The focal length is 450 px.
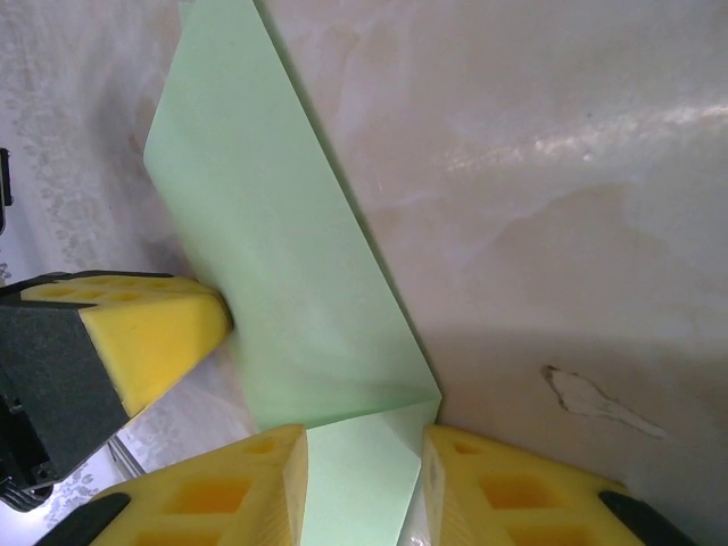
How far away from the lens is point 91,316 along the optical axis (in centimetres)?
12.5

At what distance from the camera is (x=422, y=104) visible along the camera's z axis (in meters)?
0.070

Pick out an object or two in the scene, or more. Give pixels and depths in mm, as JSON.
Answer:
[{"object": "small scuff", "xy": [592, 398], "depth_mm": 64}, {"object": "paper", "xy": [296, 296], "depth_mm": 117}]

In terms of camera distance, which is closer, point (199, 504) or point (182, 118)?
point (199, 504)

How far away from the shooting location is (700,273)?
50 millimetres

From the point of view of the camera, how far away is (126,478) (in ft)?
1.993

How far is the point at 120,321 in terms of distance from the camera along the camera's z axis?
0.422 feet

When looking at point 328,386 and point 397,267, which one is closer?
point 397,267

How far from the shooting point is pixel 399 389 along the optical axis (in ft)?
0.318

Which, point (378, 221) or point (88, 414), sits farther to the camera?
point (88, 414)

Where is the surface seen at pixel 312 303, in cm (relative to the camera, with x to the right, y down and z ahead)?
(-1.3, 0.6, 11.3)

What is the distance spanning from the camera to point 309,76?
0.285ft

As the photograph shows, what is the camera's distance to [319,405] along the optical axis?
5.02 inches

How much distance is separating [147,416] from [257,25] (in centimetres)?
34.0

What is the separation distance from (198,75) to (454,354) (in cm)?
9.9

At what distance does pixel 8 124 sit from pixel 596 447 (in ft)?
1.740

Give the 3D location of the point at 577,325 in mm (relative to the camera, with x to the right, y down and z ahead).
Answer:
(30, 7, 62)

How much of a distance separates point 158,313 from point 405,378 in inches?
3.24
